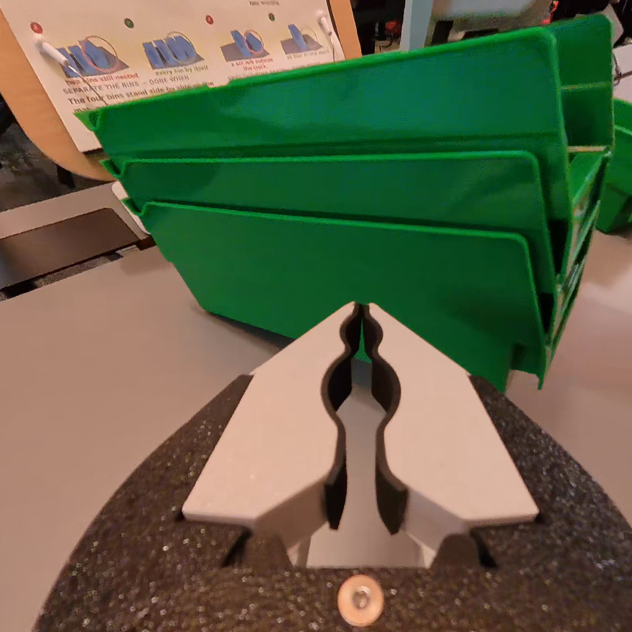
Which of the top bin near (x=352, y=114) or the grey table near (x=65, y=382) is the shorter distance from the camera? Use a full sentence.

Between the top bin near (x=352, y=114) and the grey table near (x=65, y=382), the one that comes first in depth is the top bin.

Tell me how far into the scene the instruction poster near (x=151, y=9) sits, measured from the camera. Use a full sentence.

The instruction poster near (x=151, y=9) sits 35.0 centimeters from the camera.

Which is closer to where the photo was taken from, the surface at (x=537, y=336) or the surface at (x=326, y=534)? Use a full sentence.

Depth-wise, of the surface at (x=537, y=336) and the surface at (x=326, y=534), the nearer is the surface at (x=537, y=336).

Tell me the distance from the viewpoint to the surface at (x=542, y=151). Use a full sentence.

The surface at (x=542, y=151) sits 10.8 centimeters from the camera.

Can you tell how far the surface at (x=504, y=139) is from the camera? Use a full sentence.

The picture puts the surface at (x=504, y=139) at a depth of 11.2 centimeters.

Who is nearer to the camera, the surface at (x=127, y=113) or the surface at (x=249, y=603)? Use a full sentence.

Between the surface at (x=127, y=113) and the surface at (x=249, y=603), the lens is nearest to the surface at (x=249, y=603).

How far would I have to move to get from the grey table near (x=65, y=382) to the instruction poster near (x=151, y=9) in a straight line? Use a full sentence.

The grey table near (x=65, y=382) and the instruction poster near (x=151, y=9) sit about 31.0 centimeters from each other.

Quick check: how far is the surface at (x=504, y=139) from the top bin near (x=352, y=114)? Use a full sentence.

The estimated distance from the top bin near (x=352, y=114) to the surface at (x=504, y=139) is 5.5 centimeters.

